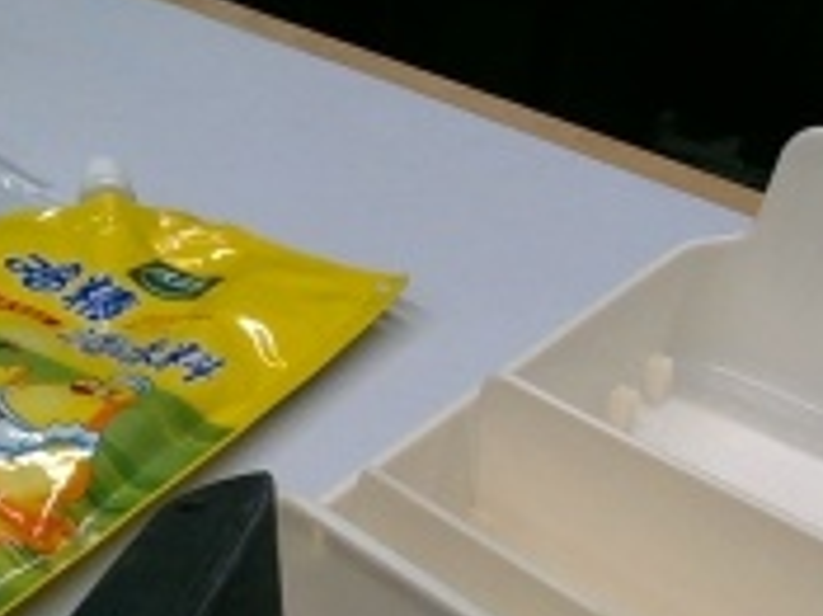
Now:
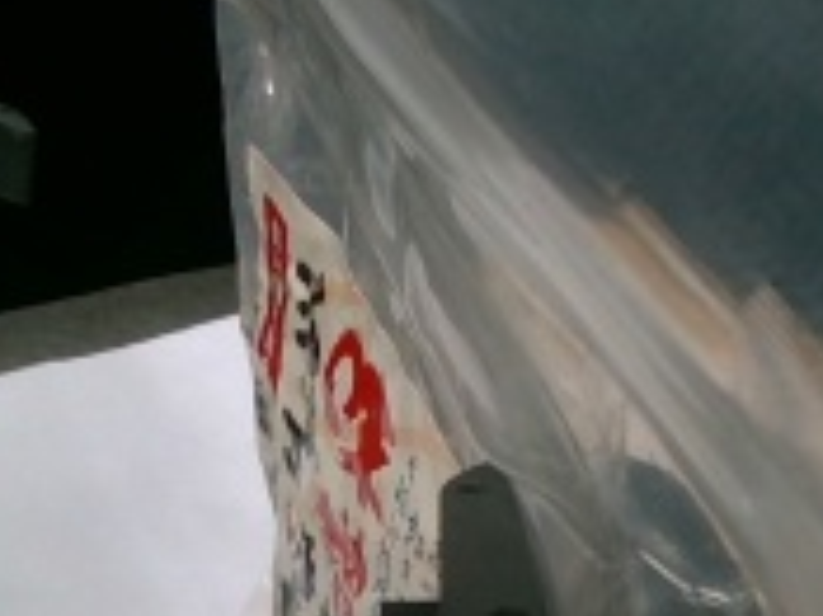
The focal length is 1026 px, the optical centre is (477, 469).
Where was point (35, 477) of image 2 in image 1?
out of view
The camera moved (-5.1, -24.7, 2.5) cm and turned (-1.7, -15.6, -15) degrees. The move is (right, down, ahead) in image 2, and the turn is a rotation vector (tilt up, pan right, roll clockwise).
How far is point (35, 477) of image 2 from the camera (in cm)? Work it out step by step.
Same point in image 1: out of view, so can't triangulate
Depth ~ 47.2 cm
